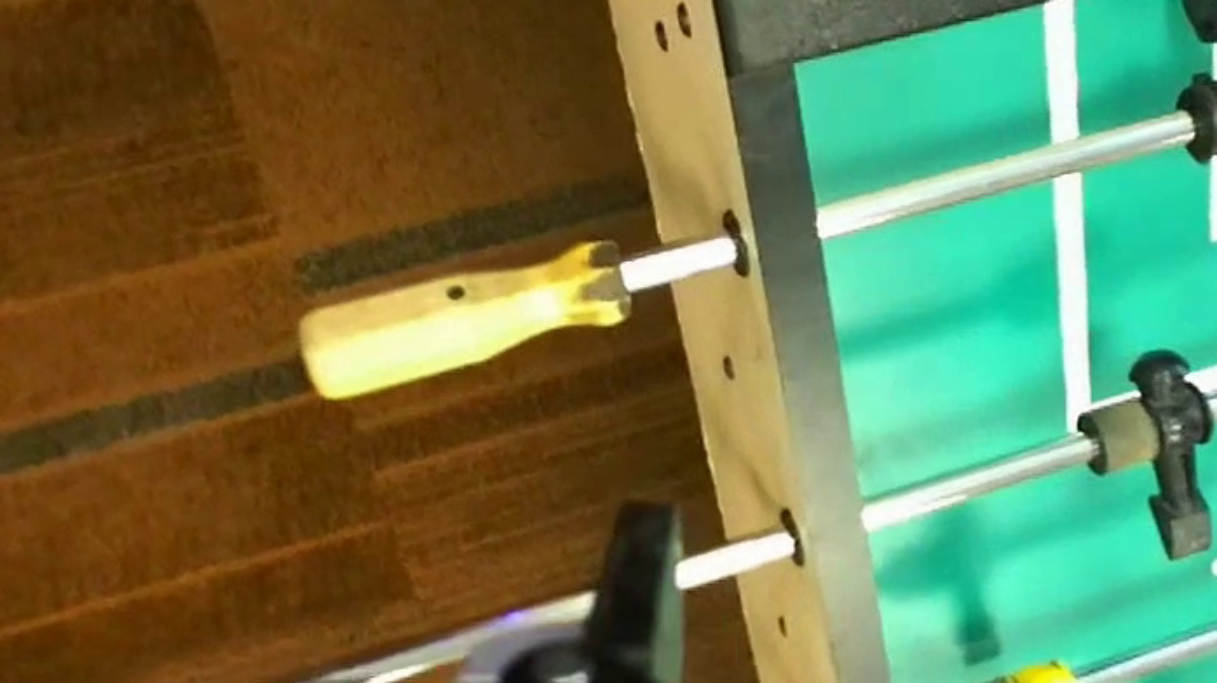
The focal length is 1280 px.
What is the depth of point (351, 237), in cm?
157.2
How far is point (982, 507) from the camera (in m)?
0.76
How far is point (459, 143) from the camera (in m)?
1.54
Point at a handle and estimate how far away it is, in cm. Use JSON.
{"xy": [379, 342], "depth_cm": 52.2}
